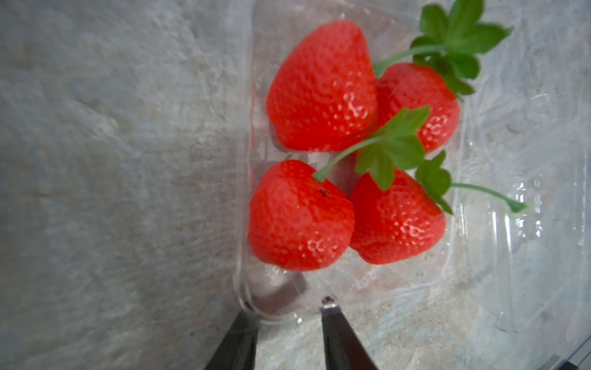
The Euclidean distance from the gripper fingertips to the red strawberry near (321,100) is 3.3 in.
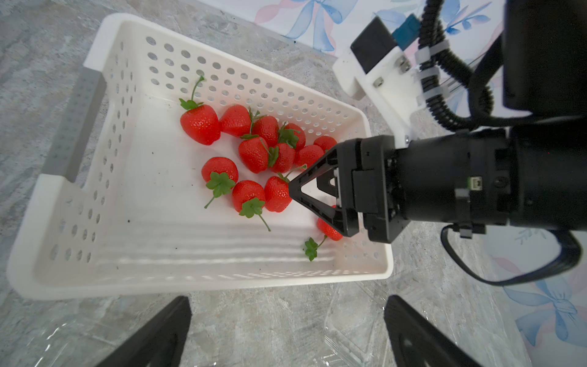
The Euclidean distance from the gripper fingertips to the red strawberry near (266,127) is 8.5 in.
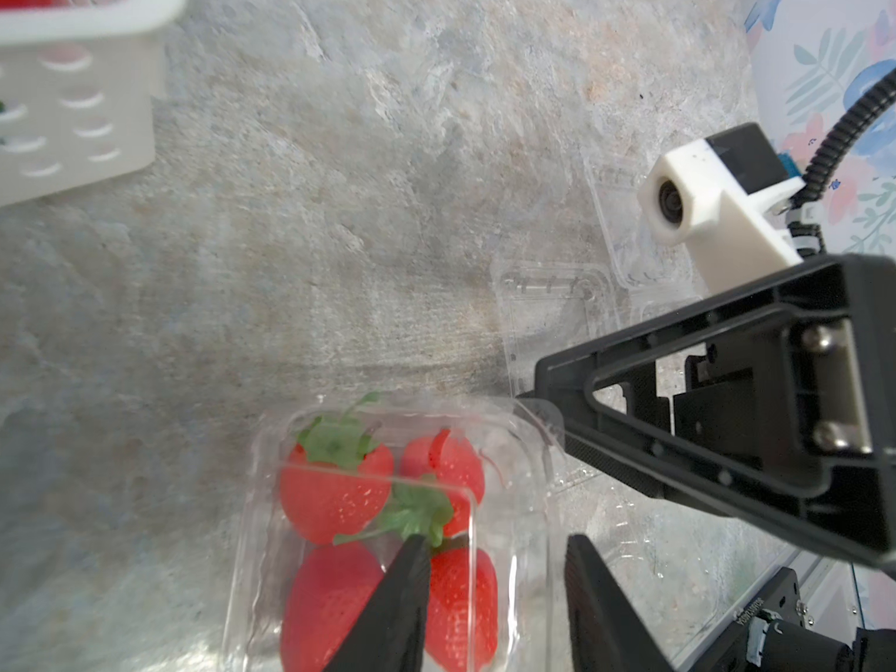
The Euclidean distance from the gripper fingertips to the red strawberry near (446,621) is 1.3 in.
